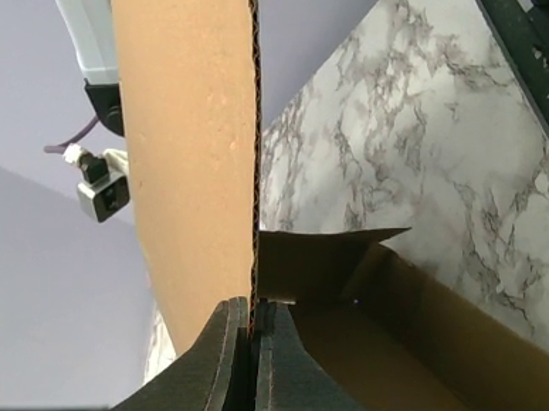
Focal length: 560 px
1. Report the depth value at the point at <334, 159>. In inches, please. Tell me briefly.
From where the picture was taken, the point at <334, 159> is about 26.2 inches away.
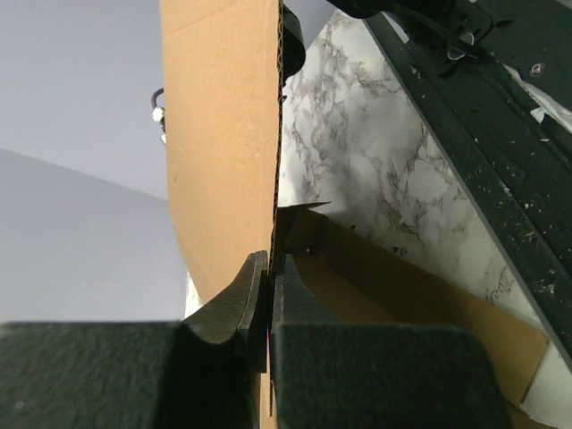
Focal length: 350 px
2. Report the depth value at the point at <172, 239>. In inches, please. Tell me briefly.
From where the picture was taken, the point at <172, 239> is about 38.8 inches away.
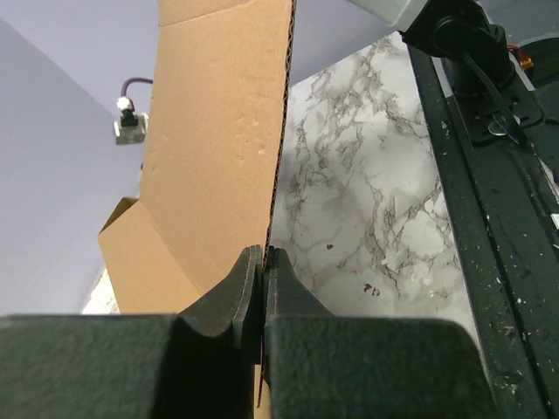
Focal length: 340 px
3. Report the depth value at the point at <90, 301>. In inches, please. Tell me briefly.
From where the picture was taken, the point at <90, 301> is about 27.7 inches away.
